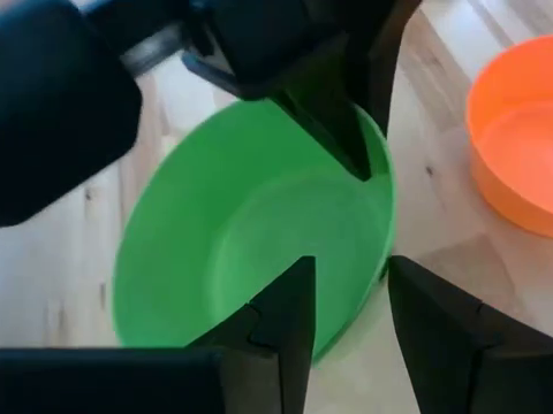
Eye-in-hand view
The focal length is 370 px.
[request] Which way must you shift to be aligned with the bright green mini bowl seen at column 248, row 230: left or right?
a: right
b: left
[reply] b: left
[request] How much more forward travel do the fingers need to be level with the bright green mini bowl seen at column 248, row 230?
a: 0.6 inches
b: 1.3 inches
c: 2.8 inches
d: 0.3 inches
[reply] c: 2.8 inches
